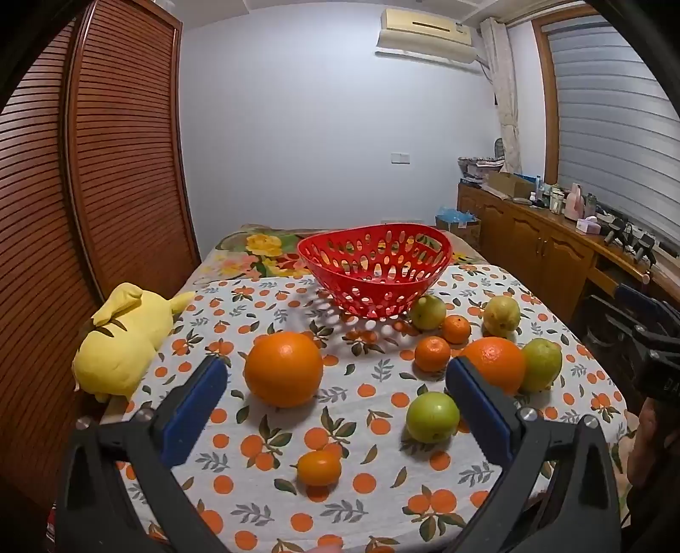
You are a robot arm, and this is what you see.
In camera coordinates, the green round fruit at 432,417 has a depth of 193 millimeters.
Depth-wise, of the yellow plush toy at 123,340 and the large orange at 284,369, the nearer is the large orange.
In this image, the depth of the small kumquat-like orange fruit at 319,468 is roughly 173 millimeters.
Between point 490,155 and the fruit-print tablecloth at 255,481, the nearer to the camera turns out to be the fruit-print tablecloth at 255,481.
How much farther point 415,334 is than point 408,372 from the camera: 61 millimeters.
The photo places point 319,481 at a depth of 168 millimeters.
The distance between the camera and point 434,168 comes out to 2098 millimeters.
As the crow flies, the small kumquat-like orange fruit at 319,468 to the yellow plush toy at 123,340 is 576 millimeters.
